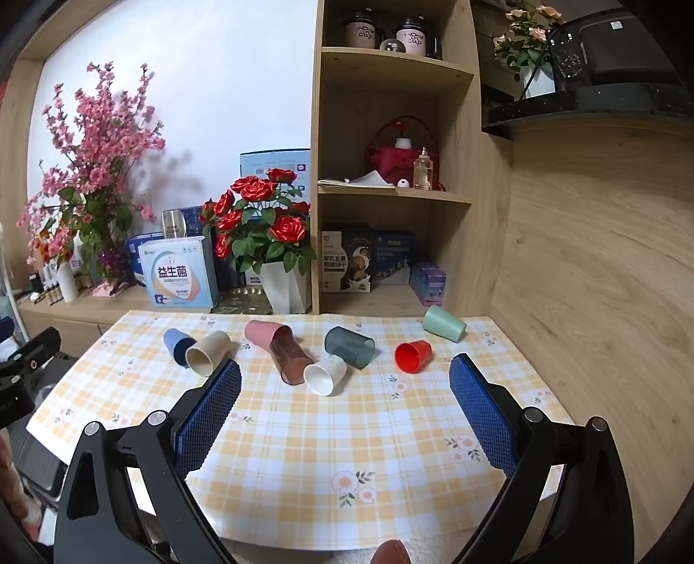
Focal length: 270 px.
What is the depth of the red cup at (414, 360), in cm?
60.3
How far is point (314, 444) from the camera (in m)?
0.385
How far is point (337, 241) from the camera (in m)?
0.901
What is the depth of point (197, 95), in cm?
78.3
